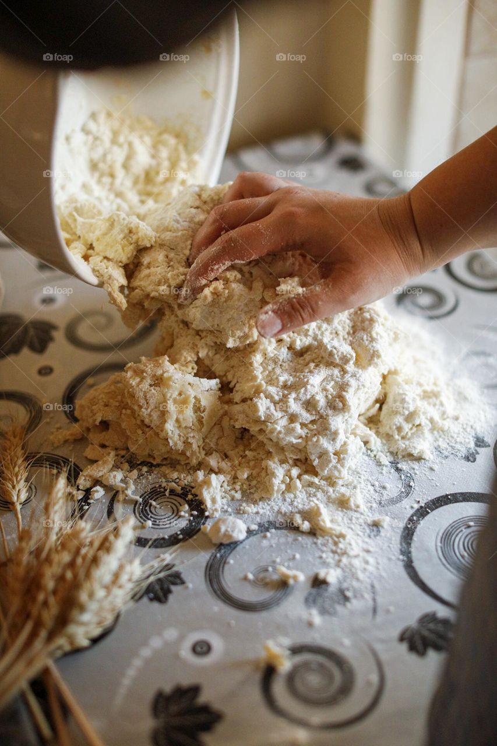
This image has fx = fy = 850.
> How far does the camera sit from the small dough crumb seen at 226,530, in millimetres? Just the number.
587
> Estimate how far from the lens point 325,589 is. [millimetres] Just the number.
556
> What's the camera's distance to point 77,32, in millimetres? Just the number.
690
